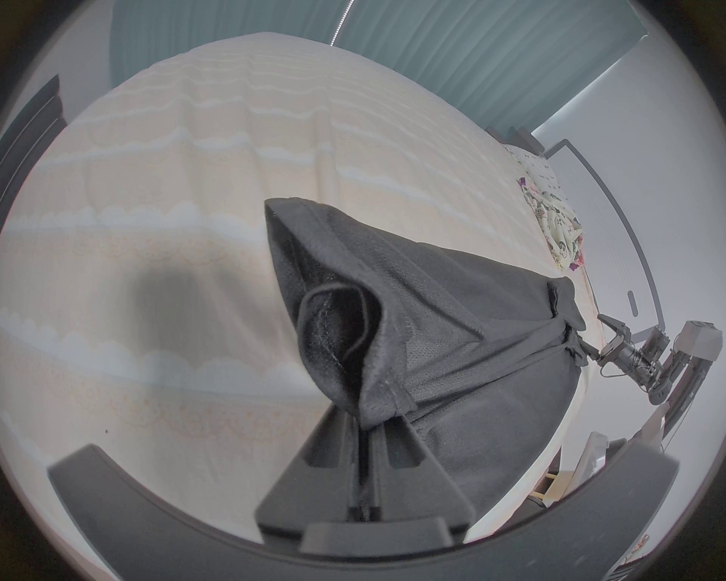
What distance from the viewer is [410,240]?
0.447 ft

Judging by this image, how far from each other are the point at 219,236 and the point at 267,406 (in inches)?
3.19

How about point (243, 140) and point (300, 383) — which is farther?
point (243, 140)

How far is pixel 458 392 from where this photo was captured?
0.120 m

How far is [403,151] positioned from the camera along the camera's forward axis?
197mm

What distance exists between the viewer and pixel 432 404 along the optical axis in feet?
0.351

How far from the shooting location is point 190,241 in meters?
0.074

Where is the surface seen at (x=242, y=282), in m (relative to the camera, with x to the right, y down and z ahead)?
(-0.054, -0.004, 0.080)

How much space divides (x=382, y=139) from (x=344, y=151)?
7.5 cm

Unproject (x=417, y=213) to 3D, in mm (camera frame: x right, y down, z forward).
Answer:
(47, -67, 157)

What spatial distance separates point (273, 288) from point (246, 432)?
63mm

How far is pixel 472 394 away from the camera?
0.126 m

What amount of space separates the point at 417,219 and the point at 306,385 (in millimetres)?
144

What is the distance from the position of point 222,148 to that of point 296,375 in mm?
149

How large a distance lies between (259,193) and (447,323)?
14.2 cm

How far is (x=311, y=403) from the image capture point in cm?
7.7

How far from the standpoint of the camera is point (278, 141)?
0.118 meters

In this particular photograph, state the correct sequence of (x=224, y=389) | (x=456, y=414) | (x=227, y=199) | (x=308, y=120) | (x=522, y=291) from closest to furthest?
(x=224, y=389), (x=227, y=199), (x=456, y=414), (x=308, y=120), (x=522, y=291)

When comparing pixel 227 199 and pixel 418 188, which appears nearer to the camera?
pixel 227 199

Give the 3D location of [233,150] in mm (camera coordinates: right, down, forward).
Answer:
(-86, -94, 99)

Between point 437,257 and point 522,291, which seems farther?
point 522,291

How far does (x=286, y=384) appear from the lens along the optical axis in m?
0.075

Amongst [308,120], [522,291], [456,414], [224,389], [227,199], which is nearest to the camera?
[224,389]
